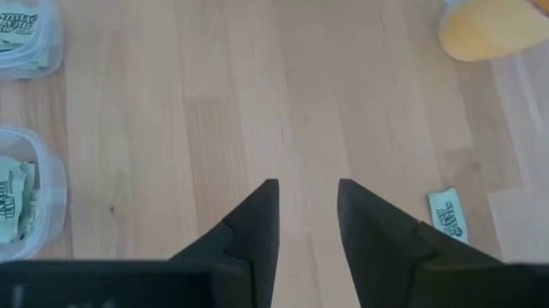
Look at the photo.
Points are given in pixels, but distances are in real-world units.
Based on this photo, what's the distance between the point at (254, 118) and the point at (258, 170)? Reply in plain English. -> From the point at (254, 118) to the point at (258, 170) it is 45 millimetres.
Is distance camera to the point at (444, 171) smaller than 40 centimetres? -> yes
